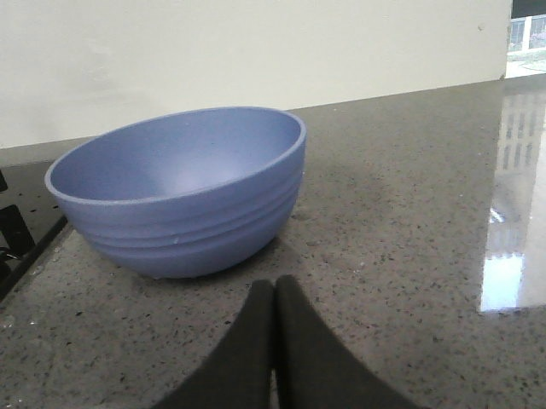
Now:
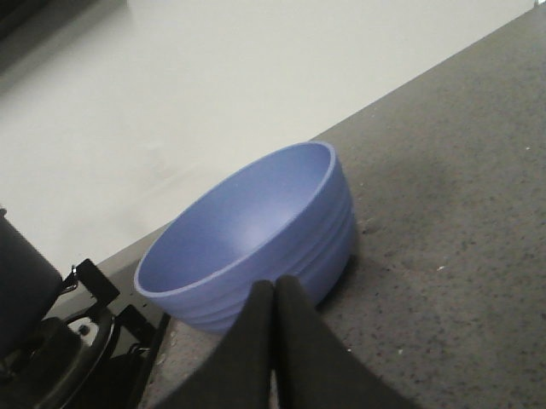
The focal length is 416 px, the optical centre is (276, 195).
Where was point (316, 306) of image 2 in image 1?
[225, 268]
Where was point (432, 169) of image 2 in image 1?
[372, 182]
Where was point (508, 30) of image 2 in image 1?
[473, 90]
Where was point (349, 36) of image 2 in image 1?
[338, 31]
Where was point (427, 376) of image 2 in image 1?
hidden
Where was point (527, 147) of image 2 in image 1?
[461, 194]
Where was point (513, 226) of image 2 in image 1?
[430, 256]
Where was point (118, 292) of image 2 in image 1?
[6, 187]
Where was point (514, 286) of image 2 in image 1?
[417, 307]
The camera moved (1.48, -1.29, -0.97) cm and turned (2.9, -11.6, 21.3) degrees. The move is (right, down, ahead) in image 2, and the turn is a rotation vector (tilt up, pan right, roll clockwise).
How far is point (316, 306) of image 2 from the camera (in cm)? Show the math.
Match in image 1: (225, 268)
Lens distortion: small
Without the rotation = (225, 268) rotated by (-2.9, 11.6, -21.3) degrees = (342, 288)
Disparity in x = 342 − 316 = 26 px
Pixels from centre = 342 − 276 = 66 px
Depth = (focal length × move right − pixels from centre × move ahead) ÷ disparity = (416 × 1.48 − 66 × (-0.97)) ÷ 26 = (615.68 − (-64.02)) ÷ 26 = 679.7 ÷ 26 = 26.1 cm
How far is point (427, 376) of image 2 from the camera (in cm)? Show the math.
Match in image 1: hidden, so can't triangulate
Depth by eye ≈ 17.6 cm
